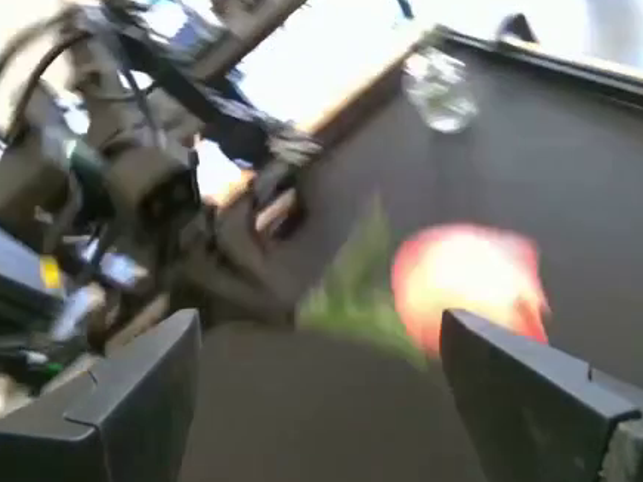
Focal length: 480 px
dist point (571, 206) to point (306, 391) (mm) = 331
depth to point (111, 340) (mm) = 270
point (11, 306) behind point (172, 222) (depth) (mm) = 2703
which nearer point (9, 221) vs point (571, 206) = point (9, 221)
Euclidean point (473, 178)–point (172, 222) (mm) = 405
